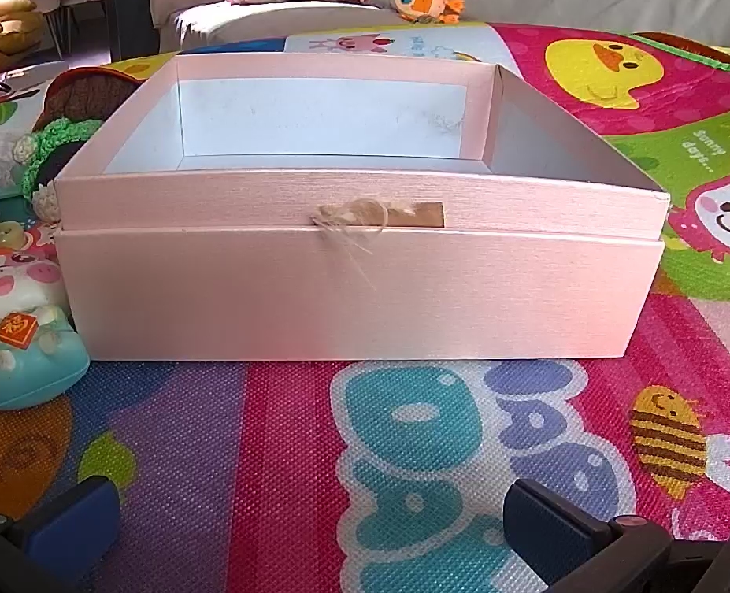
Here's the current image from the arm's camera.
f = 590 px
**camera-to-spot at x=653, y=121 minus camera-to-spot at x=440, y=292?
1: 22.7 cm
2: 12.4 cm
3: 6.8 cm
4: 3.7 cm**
1

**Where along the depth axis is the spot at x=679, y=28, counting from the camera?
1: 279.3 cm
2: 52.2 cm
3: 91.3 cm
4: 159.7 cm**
3

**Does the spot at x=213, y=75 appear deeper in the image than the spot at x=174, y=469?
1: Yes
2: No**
1

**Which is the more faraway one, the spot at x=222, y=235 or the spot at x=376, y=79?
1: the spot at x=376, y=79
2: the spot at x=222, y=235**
1

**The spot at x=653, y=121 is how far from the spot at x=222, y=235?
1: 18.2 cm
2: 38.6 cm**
2

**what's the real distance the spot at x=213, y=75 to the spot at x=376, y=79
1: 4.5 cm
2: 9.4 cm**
2

